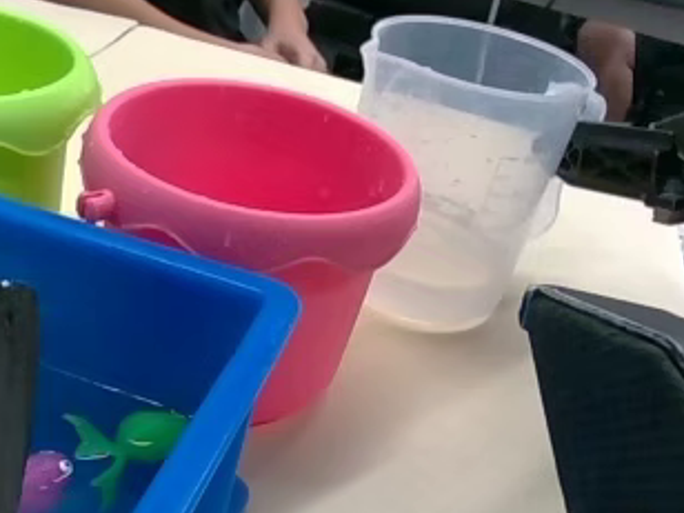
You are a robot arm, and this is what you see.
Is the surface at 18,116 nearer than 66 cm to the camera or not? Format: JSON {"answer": true}
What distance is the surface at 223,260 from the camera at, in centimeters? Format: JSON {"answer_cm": 26.5}
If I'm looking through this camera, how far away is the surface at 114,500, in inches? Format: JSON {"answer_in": 10.0}
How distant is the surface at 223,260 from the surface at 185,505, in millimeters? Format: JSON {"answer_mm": 101}
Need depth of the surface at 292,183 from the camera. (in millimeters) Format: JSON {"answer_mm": 363}
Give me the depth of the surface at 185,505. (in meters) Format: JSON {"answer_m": 0.179}
